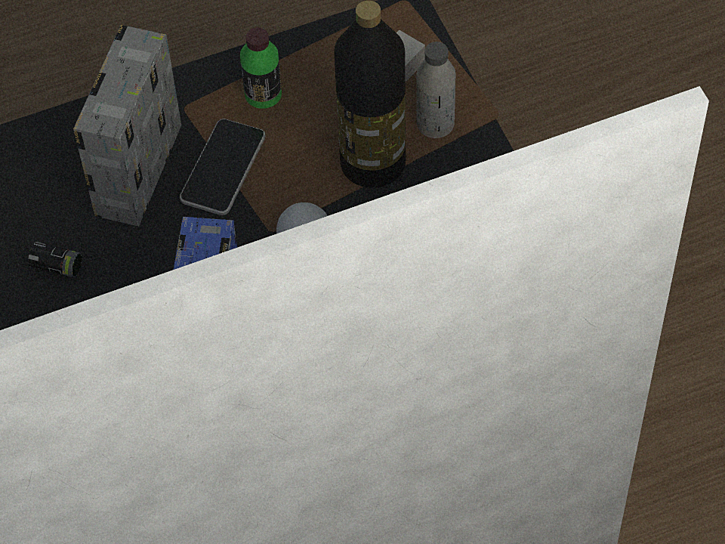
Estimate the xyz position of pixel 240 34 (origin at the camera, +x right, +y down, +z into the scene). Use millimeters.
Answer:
(-242, -470, 3878)

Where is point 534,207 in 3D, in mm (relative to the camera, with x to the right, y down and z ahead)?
(175, -66, 1989)

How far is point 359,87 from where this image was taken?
7.938 feet

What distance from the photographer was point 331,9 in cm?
390.7

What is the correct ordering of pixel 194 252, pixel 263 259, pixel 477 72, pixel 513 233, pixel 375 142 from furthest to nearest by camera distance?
pixel 477 72 > pixel 375 142 > pixel 194 252 > pixel 513 233 > pixel 263 259

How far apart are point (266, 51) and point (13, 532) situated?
2.591ft

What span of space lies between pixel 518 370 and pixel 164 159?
0.625 meters

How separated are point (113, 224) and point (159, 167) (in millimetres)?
100

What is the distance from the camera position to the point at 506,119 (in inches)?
147.63

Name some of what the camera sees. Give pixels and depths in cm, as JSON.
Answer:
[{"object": "bottle", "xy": [371, 99], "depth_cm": 243.7}]

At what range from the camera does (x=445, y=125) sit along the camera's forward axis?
262.2 centimetres

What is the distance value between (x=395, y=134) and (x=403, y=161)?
0.084 metres

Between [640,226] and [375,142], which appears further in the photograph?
[375,142]

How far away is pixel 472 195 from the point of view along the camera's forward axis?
192.5 centimetres

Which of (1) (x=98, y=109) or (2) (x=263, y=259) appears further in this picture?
(1) (x=98, y=109)

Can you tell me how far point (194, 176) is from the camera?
2605mm

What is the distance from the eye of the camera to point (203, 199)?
2.585 m

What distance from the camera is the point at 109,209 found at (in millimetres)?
2561
